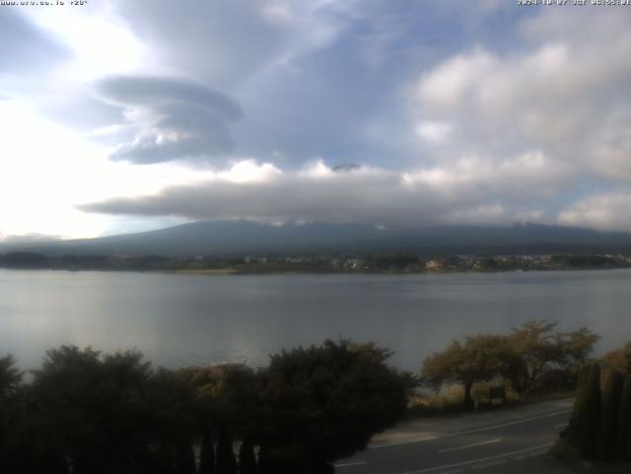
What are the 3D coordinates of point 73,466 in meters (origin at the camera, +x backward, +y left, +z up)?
(-7.17, 2.71, -2.56)

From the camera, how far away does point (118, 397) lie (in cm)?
691

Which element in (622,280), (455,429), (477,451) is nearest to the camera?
(477,451)

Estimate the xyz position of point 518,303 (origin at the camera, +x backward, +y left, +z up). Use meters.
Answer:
(-46.81, -14.79, -4.86)

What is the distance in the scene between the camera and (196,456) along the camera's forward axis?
9.76 m

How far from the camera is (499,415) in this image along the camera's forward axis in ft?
47.5

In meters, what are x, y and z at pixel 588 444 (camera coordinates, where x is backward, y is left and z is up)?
(-9.69, -4.12, -3.13)

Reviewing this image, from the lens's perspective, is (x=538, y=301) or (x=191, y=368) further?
(x=538, y=301)

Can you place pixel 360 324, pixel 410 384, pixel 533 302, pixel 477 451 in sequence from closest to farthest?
pixel 410 384
pixel 477 451
pixel 360 324
pixel 533 302

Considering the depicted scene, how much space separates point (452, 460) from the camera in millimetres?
10266

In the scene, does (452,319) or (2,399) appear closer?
(2,399)

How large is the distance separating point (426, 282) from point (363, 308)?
110 ft

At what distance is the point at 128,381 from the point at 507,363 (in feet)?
40.7

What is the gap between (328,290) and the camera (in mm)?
58562

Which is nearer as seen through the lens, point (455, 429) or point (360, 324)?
point (455, 429)

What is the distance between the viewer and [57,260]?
228ft

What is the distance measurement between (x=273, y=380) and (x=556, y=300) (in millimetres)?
45060

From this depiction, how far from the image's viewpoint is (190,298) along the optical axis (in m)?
51.2

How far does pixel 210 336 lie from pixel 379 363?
863 inches

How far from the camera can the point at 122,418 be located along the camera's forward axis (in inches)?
271

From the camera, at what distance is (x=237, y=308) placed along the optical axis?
42.6 m

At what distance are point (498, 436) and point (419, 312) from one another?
27.8 metres

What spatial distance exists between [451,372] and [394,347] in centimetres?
1055
